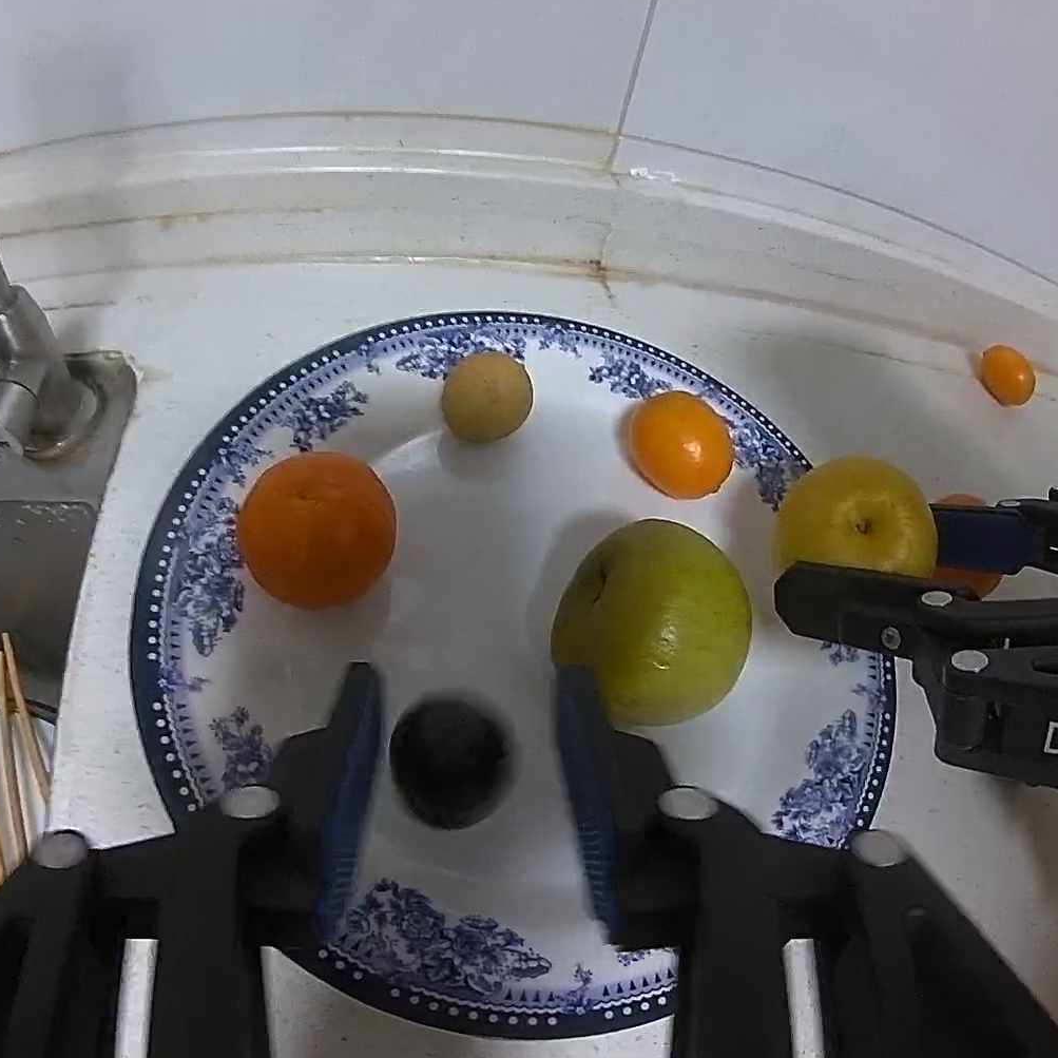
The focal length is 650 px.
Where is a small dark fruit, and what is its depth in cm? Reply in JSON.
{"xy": [449, 763], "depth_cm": 10.0}
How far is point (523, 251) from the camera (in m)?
0.258
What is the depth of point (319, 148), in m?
0.219
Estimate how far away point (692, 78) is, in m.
0.201
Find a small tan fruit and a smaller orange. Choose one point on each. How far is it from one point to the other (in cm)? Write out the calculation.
Small tan fruit: at (486, 397), depth: about 19.0 cm
Smaller orange: at (680, 445), depth: about 18.5 cm
Difference across the image: about 5.9 cm
Depth difference = 19.0 - 18.5 = 0.5 cm
Total distance = sqrt(difference across the image^2 + depth difference^2) = sqrt(5.9^2 + 0.5^2) = 5.9 cm
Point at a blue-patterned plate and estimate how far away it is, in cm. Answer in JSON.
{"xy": [181, 540], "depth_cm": 16.1}
